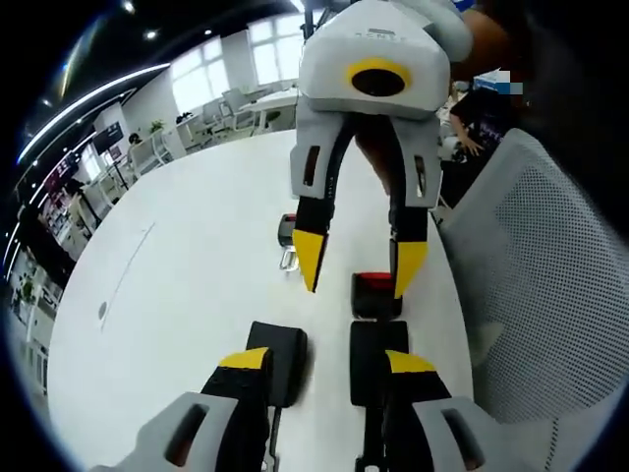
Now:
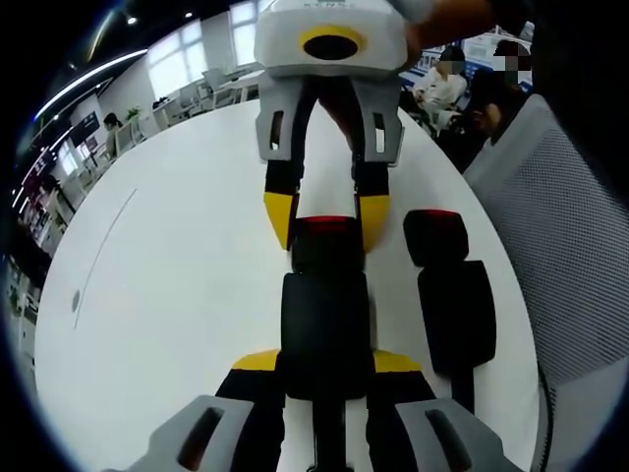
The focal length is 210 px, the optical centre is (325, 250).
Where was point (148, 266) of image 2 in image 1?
[166, 293]
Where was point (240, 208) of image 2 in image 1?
[235, 256]
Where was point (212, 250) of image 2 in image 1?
[213, 288]
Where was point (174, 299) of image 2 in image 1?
[184, 321]
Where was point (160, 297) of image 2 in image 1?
[174, 318]
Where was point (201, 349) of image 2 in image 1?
[199, 357]
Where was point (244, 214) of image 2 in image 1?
[237, 262]
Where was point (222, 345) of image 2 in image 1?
[213, 356]
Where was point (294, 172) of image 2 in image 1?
moved
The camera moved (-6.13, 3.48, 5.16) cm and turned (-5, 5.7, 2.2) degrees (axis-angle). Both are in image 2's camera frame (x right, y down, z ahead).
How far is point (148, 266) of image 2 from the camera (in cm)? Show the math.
Match in image 1: (166, 293)
Lens distortion: too large to triangulate
Depth by eye ≈ 17.3 cm
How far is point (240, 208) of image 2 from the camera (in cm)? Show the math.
Match in image 1: (235, 256)
Lens distortion: too large to triangulate
Depth by eye ≈ 21.1 cm
